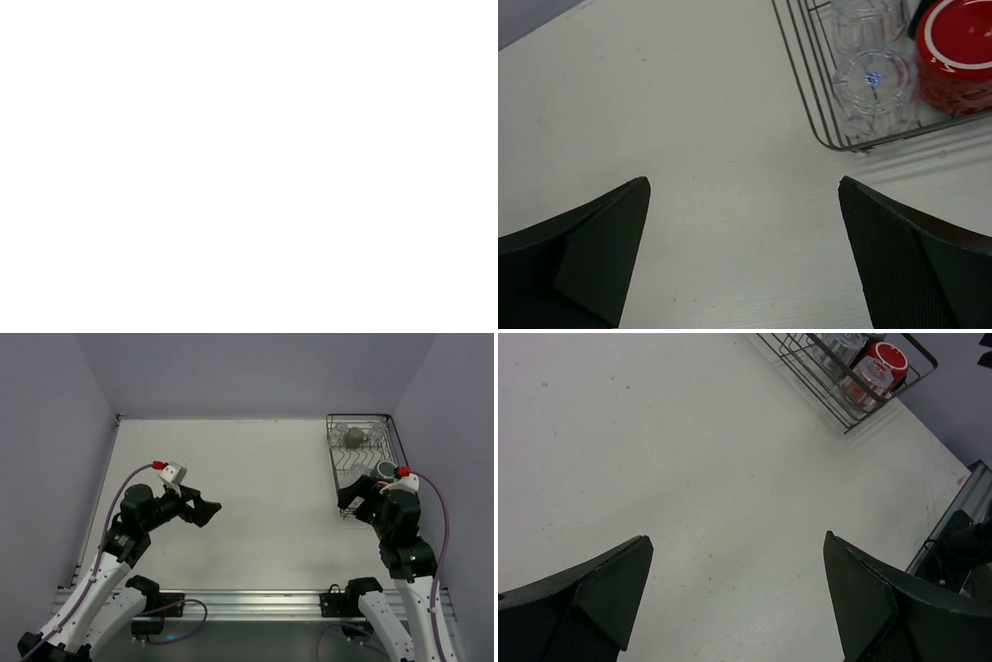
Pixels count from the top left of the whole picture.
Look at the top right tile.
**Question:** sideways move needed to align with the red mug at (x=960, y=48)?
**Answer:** right by 0.168 meters

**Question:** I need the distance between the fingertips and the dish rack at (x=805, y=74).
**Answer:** 0.294 meters

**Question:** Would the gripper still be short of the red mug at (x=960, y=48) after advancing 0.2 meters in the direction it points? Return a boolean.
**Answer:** false

